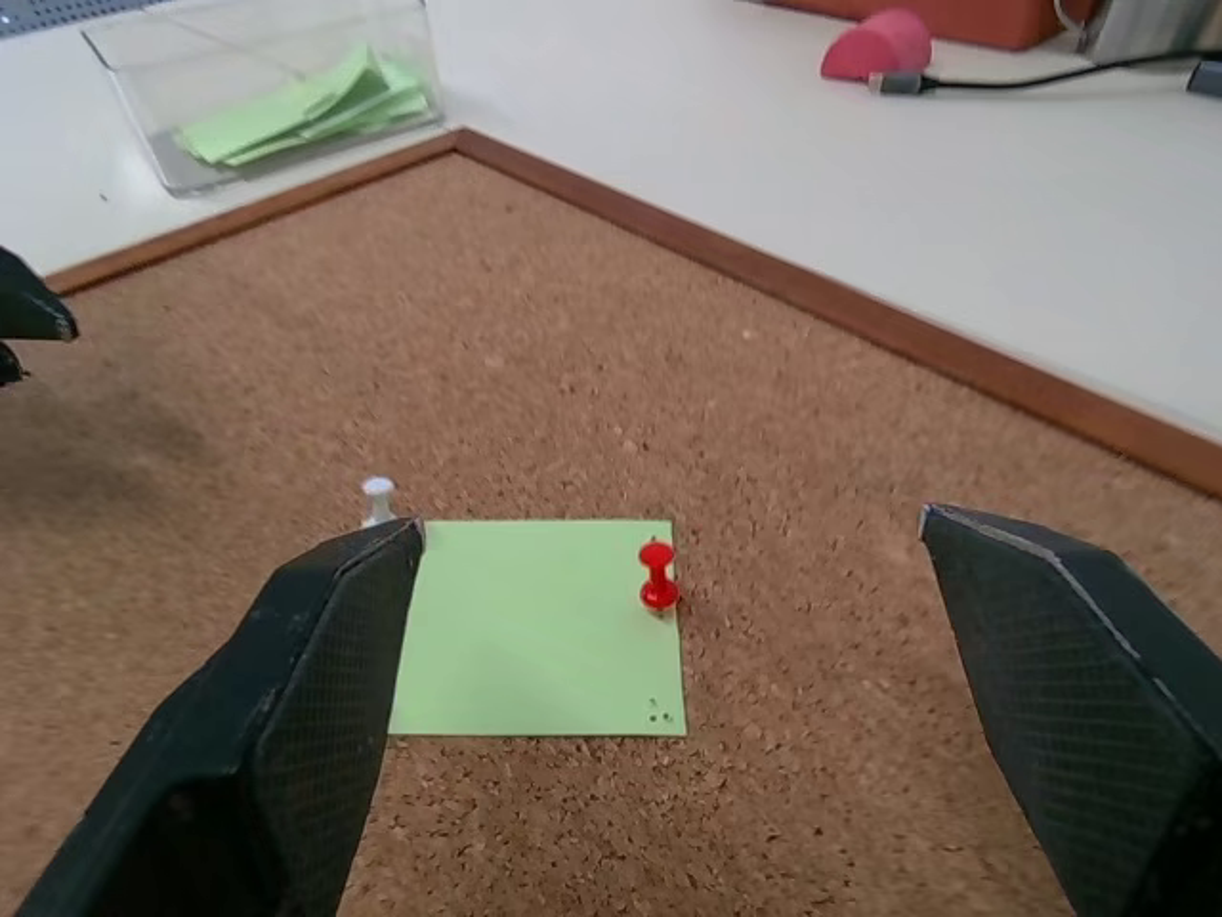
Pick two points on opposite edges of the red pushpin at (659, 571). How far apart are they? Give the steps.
Physical span ≈ 1.5 cm
Endpoints: (659, 541), (659, 612)
Span in the image = 612 - 541 = 71 px
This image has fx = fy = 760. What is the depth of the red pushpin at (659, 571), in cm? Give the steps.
Distance = focal length × physical span / span in the image = 760 × 1.5 / 71 = 16.1 cm
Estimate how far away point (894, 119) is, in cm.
36.2
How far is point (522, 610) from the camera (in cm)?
15.6
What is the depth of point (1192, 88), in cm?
36.8
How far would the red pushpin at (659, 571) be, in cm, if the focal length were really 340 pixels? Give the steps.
Distance = focal length × physical span / span in the image = 340 × 1.5 / 71 = 7.2 cm
